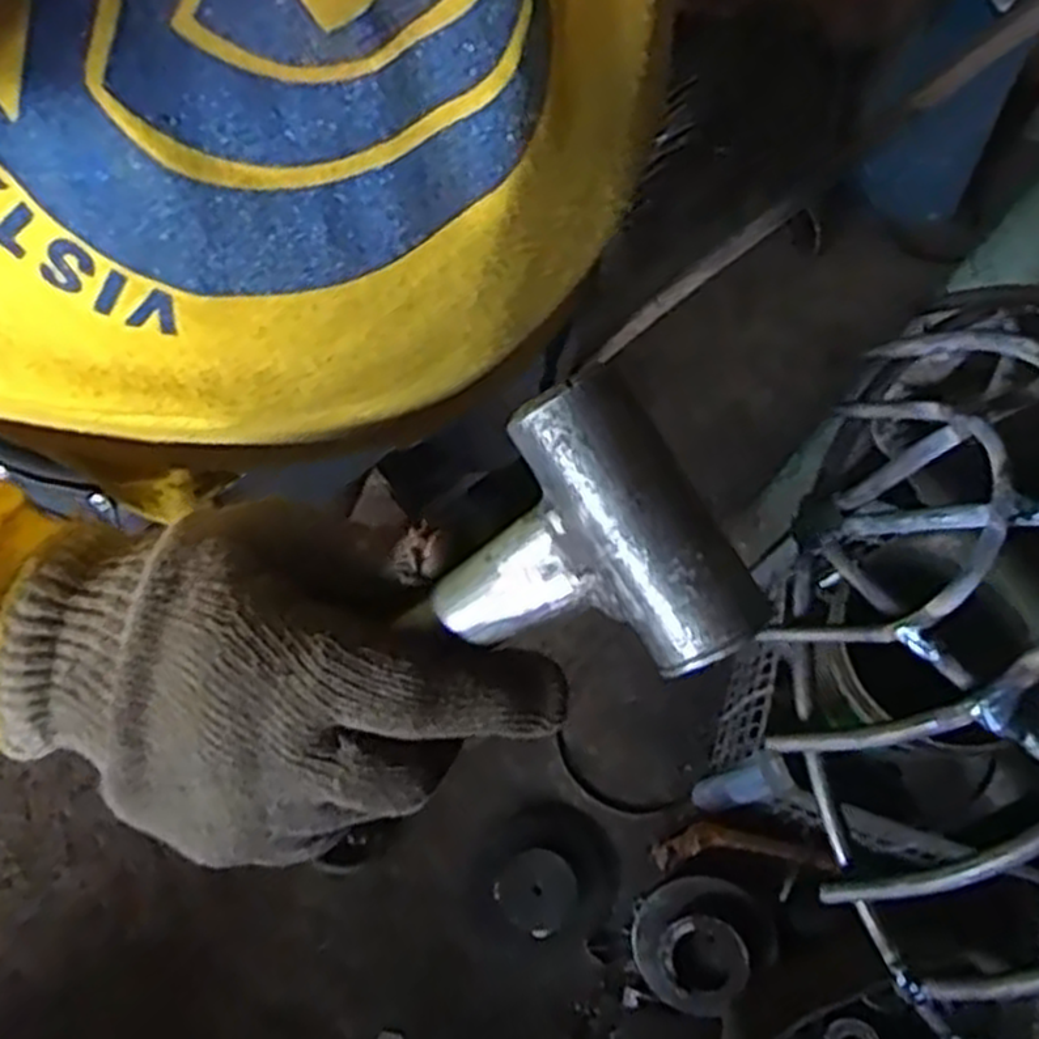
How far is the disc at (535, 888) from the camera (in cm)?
106.6
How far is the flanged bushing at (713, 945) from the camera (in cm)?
95.9
